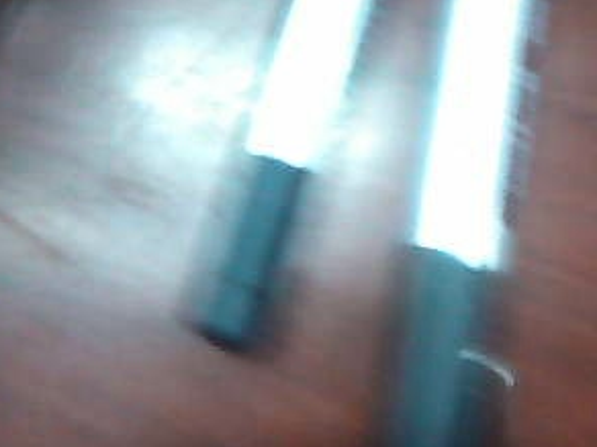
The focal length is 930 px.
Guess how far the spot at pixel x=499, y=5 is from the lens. roughly 4.7 inches
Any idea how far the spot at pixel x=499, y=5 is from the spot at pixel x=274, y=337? roughly 2.1 inches
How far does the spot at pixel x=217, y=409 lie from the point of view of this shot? roughly 4.8 inches
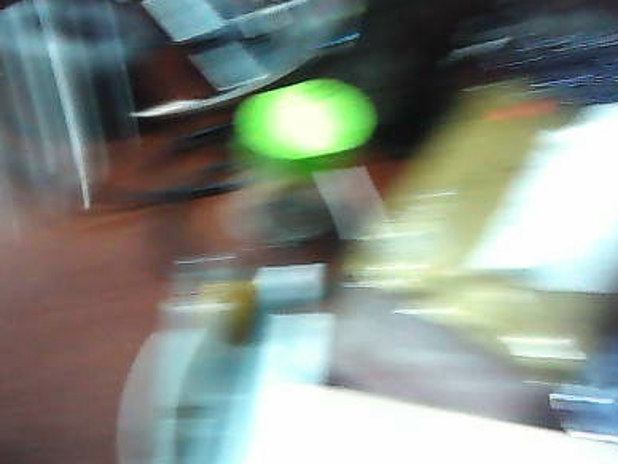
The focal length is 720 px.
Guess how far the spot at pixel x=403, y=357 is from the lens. roughly 13.2 inches
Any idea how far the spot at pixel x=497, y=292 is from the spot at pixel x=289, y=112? roughly 5.7 inches
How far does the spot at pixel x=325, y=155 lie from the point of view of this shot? roughly 15.1 inches
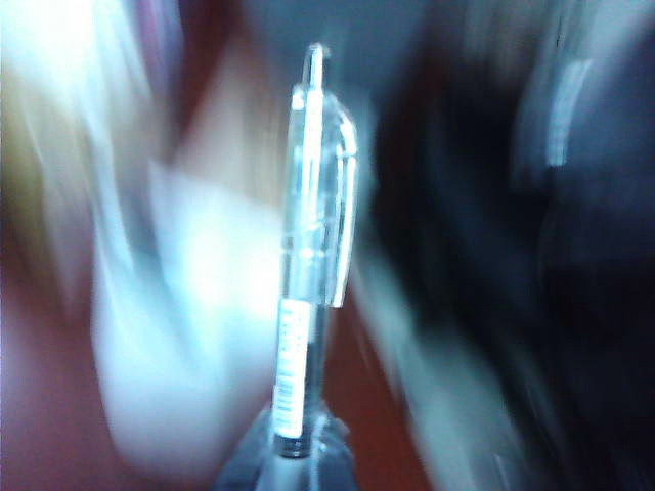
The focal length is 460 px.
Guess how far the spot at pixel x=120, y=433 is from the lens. roughly 10.9 inches
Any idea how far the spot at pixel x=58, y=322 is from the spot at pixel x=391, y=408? roughly 9.6 inches
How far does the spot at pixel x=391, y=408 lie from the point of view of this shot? roughly 14.4 inches
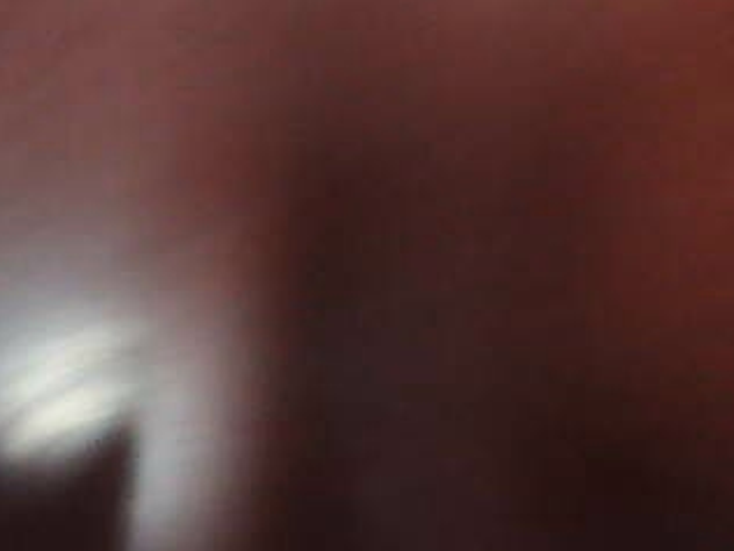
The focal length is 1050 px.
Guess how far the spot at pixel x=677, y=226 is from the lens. roughly 7.7 inches
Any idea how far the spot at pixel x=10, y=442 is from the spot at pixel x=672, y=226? roughly 4.8 inches
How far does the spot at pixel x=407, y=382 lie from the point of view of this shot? roughly 7.3 inches
